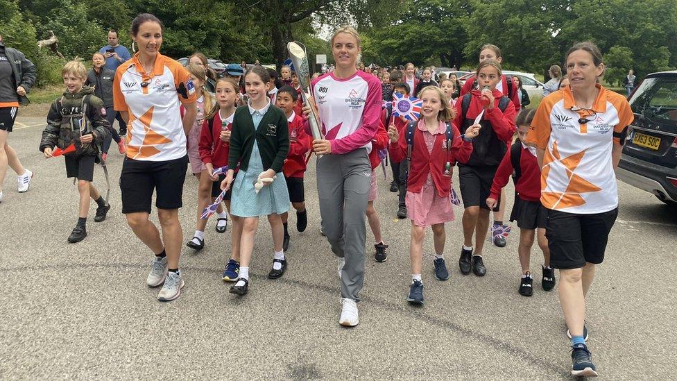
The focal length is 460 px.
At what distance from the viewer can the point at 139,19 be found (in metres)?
3.47

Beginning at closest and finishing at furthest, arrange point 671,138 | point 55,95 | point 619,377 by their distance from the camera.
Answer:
point 619,377
point 671,138
point 55,95

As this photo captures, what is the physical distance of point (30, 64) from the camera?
6410 mm

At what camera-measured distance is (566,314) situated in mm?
2928

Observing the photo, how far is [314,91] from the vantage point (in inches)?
137

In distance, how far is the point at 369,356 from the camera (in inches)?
116

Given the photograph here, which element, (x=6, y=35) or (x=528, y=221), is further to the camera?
(x=6, y=35)

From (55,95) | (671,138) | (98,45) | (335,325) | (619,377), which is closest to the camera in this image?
(619,377)

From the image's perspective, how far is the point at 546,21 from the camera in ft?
110

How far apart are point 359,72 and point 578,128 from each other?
1529 mm

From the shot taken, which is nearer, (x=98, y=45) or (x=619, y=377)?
(x=619, y=377)

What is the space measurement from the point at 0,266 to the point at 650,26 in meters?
37.7

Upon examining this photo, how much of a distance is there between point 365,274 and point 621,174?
4056mm

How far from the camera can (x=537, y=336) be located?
3225mm

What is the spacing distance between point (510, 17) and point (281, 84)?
3297cm

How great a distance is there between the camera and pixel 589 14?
3153 cm

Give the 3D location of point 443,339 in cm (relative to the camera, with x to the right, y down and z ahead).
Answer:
(72, 103, 316)

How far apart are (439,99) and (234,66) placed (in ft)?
17.1

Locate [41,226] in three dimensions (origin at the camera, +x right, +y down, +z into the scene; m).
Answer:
(-3.36, 0.41, 5.20)

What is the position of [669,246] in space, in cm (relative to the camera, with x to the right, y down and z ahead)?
(368, 62, 511)

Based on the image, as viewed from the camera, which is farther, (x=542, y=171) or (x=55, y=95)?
(x=55, y=95)

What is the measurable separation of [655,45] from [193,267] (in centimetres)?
3800

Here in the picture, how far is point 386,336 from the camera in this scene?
10.5 ft
